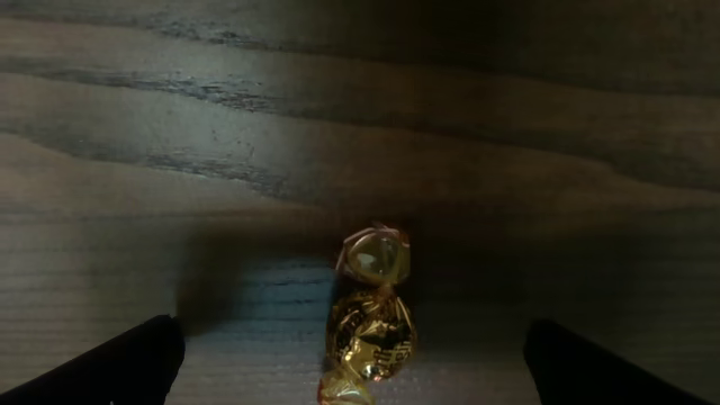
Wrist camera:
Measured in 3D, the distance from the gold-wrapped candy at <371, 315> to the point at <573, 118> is 2.5 inches.
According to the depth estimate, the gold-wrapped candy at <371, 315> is 3.4 inches from the camera.
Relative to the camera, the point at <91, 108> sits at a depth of 3.2 inches.
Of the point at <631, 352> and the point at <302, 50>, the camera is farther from the point at <631, 352>.
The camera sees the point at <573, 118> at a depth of 3.3 inches.
